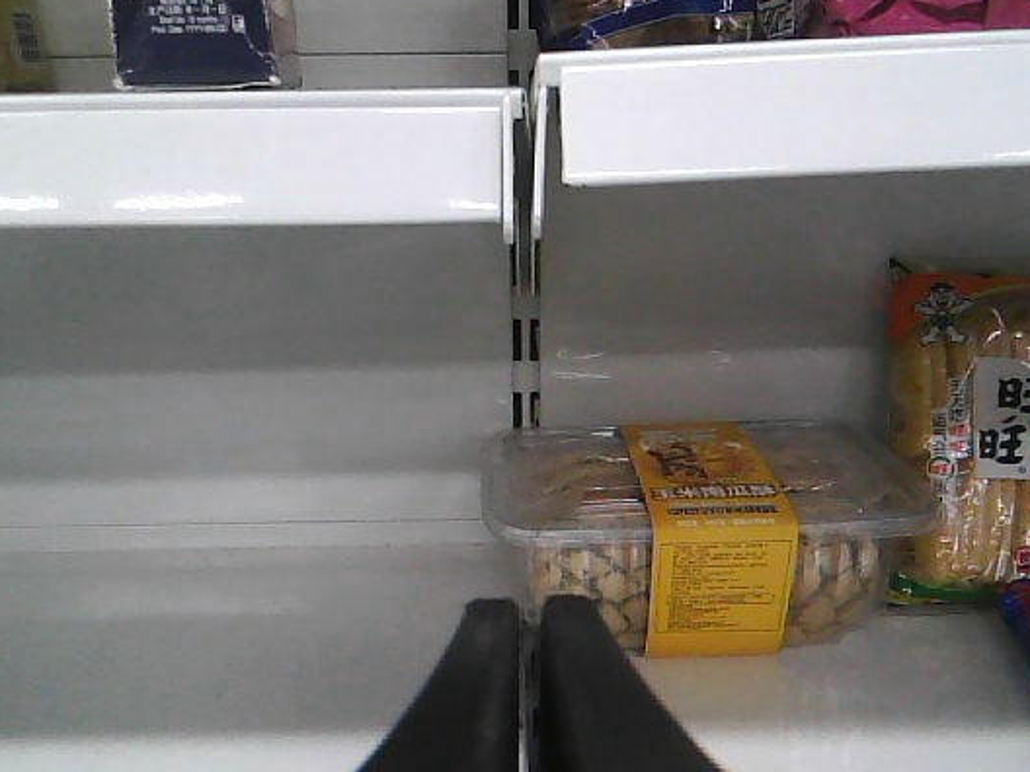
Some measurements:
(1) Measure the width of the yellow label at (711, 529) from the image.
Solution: 7.4 cm.
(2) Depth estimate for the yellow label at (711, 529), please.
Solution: 48.4 cm.
